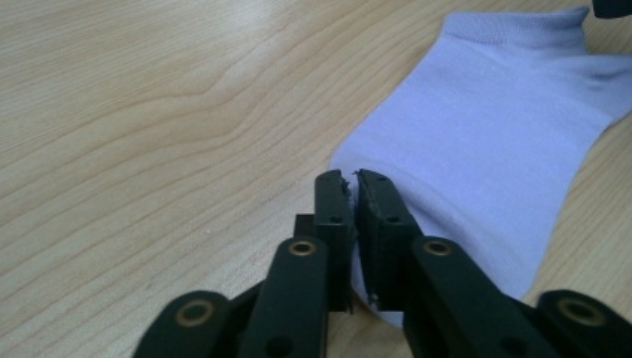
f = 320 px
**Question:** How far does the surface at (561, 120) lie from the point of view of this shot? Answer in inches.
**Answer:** 5.3 inches

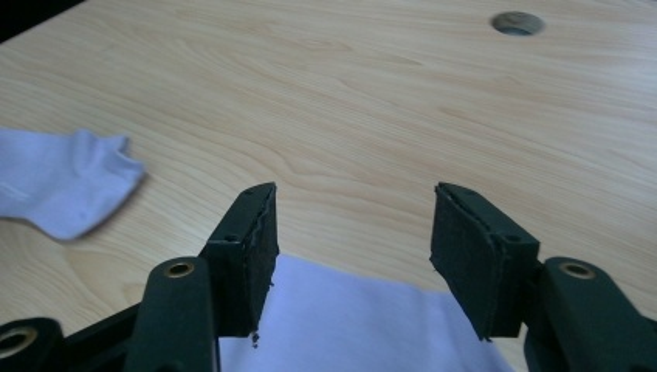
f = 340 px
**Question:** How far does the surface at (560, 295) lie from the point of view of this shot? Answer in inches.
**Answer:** 2.4 inches

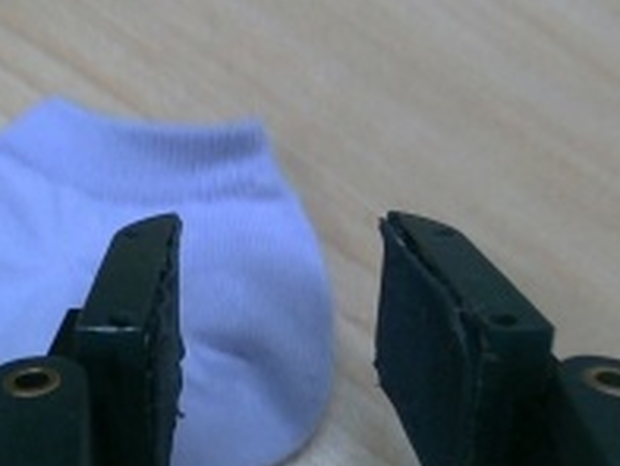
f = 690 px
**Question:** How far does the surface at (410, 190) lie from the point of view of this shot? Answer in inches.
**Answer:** 6.1 inches

